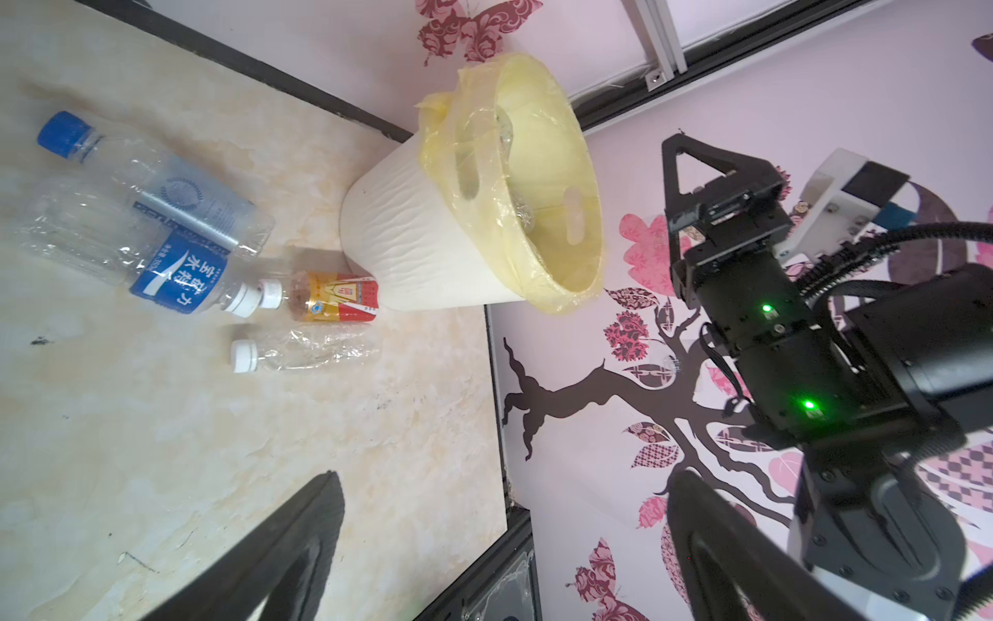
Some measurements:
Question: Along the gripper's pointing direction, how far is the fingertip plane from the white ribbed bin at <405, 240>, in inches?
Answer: About 13.1 in

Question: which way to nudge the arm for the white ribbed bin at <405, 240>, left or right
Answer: Left

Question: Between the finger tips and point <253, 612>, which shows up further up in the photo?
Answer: The finger tips

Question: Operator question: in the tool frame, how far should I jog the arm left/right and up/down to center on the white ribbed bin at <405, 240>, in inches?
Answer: Left: 4.3 in, down: 1.6 in

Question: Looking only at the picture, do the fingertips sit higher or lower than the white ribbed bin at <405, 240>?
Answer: Lower

